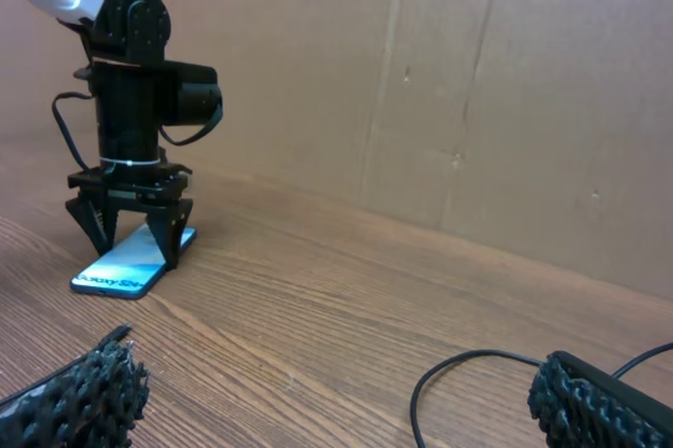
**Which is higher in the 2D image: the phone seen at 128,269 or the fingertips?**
In the 2D image, the phone seen at 128,269 appears higher than the fingertips.

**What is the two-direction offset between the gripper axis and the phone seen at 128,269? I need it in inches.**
It's 9.5 inches left and 6.2 inches down.

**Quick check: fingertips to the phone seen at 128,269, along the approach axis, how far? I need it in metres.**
That'd be 0.304 metres.

